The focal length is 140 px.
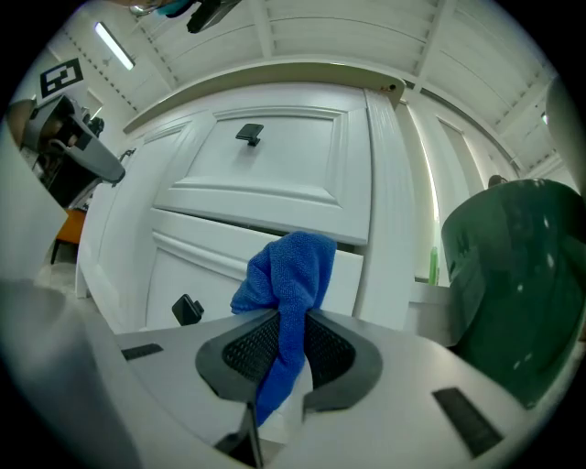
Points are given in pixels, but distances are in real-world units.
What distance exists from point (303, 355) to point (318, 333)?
3.6 centimetres

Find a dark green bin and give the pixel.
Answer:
[513,285]

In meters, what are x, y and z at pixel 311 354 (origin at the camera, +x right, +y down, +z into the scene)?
(0.014, 0.086, 0.086)

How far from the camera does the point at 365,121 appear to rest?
0.149 meters

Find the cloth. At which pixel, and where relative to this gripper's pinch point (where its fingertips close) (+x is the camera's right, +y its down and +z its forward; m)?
(291, 285), offset (0.006, -0.020, -0.007)

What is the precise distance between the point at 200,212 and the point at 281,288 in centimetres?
12.5

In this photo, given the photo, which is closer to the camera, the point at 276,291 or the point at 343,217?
the point at 276,291

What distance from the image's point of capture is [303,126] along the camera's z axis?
0.523 feet

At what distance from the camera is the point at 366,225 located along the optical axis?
0.121 metres

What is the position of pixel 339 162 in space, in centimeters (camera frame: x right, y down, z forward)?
(5.3, -8.7, 14.0)

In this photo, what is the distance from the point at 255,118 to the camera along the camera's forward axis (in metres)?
0.172

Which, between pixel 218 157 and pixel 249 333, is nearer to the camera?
pixel 249 333

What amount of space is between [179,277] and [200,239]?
5.5 cm

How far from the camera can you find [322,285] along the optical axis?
4.17 inches

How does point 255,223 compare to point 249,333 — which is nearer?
point 249,333

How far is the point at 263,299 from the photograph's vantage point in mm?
104

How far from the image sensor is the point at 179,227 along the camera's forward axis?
5.49 inches

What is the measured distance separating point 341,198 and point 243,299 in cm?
13.1

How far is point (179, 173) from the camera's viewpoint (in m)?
0.159
